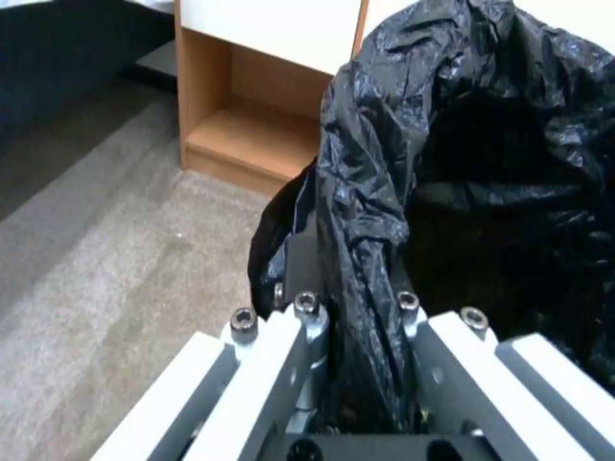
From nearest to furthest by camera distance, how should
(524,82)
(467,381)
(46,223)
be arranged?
(467,381), (524,82), (46,223)

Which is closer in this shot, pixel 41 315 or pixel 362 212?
pixel 362 212

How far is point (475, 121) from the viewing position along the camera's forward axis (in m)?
0.152

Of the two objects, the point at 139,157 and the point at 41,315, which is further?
the point at 139,157

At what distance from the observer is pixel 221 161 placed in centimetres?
80.7

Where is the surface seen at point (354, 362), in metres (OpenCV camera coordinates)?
(0.014, 0.028, 0.088)

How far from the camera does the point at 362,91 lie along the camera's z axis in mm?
117

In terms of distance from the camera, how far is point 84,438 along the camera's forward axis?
417mm

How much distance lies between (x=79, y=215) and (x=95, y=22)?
294mm

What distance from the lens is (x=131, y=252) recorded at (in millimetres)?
625

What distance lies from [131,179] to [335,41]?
1.768 feet

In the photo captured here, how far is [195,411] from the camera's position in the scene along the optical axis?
0.235 feet

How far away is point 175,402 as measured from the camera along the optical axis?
0.068 metres

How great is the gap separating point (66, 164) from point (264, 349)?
35.07 inches

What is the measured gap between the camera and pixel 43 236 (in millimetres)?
607

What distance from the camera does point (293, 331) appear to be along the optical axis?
8.6 centimetres

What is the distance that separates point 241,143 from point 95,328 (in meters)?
0.467

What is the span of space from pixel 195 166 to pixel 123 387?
0.473 m

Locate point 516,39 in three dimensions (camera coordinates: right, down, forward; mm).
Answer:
(92, -63, 136)

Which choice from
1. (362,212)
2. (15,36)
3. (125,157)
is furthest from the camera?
(125,157)

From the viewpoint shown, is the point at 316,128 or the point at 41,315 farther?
the point at 316,128

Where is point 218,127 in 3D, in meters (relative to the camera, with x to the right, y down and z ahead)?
(-0.240, -0.209, 0.859)

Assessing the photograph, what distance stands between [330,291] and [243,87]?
1001 mm
